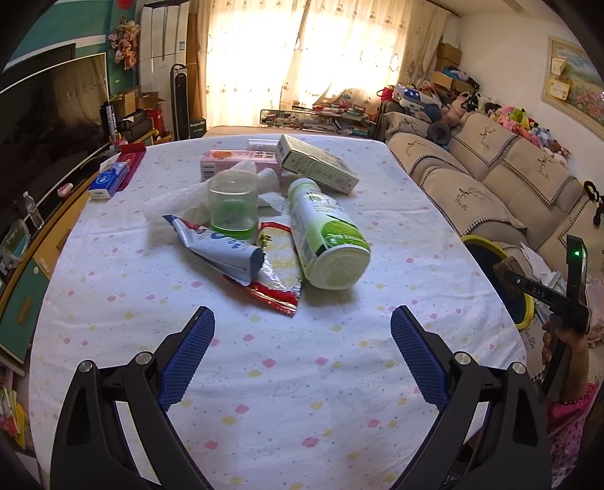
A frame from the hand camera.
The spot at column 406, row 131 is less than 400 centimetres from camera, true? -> yes
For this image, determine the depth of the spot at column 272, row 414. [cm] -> 13.3 centimetres
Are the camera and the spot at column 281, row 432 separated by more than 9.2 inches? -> no
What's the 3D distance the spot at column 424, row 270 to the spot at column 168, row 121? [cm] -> 257.0 centimetres
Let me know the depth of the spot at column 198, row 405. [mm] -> 128 millimetres
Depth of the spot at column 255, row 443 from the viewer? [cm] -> 11.5 centimetres
